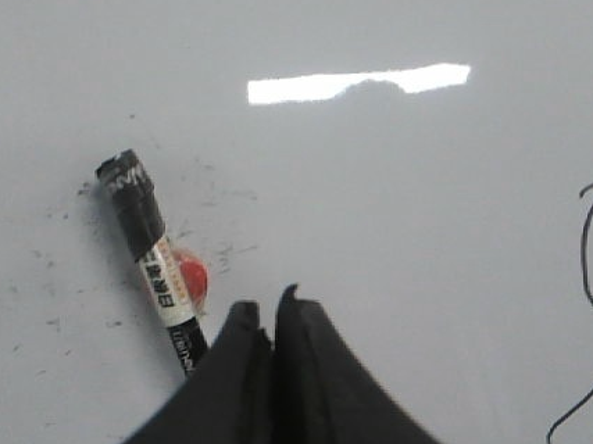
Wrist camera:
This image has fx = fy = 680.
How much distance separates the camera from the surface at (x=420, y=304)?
34.8 centimeters.
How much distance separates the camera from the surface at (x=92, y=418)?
33.7 centimeters.
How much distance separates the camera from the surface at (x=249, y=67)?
32.1 centimeters.
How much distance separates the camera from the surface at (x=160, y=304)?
30.7 centimeters.
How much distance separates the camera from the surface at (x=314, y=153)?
33.1 centimeters.
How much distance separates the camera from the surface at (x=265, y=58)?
32.1 centimeters.
